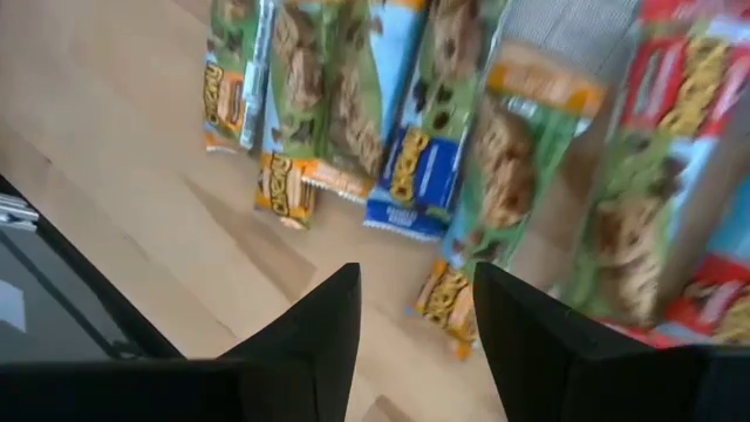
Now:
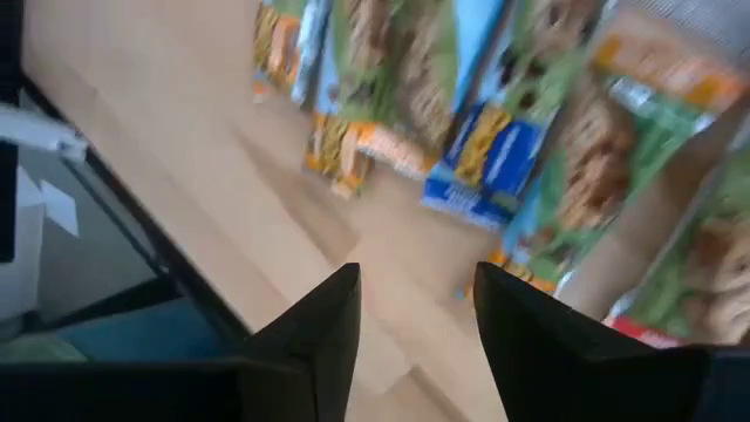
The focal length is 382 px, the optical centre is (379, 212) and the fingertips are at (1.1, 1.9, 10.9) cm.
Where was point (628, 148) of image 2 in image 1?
[528, 151]
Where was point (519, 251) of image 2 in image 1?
[455, 255]
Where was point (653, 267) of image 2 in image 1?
[572, 255]
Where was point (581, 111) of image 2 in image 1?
[486, 126]
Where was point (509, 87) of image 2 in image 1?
[424, 112]
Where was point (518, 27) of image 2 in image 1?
[424, 63]
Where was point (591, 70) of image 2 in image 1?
[488, 92]
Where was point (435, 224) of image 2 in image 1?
[379, 244]
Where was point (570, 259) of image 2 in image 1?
[500, 257]
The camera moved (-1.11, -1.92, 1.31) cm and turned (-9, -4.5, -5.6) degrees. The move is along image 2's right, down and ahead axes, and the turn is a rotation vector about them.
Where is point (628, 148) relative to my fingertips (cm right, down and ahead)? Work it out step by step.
In image 1: (528, 151)
Lens distortion: small
With the camera's turn undone = (528, 151) rotated by (9, 4.5, 5.6) degrees = (579, 102)
Shift in x = 579 - 628 = -49 px
Pixels from centre = 579 - 379 = 200 px
Depth = (focal length * move right - pixels from centre * move ahead) / shift = (382 * (-1.11) - 200 * 1.31) / (-49) = (-424.02 - 262) / (-49) = -686.02 / (-49) = 14.0 cm
Right of the camera ≈ 9.3 cm
Down from the camera ≈ -2.4 cm
Offset = (right, down, depth) - fingertips = (9.3, -2.4, 14.0) - (1.1, 1.9, 10.9) = (8.2, -4.3, 3.1) cm
Would the fingertips close on that exact spot? no
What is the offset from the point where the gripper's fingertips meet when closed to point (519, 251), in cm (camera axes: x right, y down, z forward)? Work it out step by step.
In image 1: (455, 255)
Lens distortion: small
With the camera's turn undone = (455, 255) rotated by (9, 4.5, 5.6) degrees = (484, 204)
Shift in y = 204 - 251 = -47 px
Pixels from centre = 204 - 212 = -8 px
Depth = (focal length * move down - pixels from centre * move ahead) / shift = (382 * (-1.92) - (-8) * 1.31) / (-47) = (-733.44 - (-10.48)) / (-47) = -722.96 / (-47) = 15.4 cm
Right of the camera = (x - centre x) * depth / focal length = (519 - 379) * 15.4 / 382 = 5.6 cm
Down from the camera = (y - centre y) * depth / focal length = (251 - 212) * 15.4 / 382 = 1.6 cm
Offset = (right, down, depth) - fingertips = (5.6, 1.6, 15.4) - (1.1, 1.9, 10.9) = (4.5, -0.3, 4.5) cm
Would the fingertips close on that exact spot? no
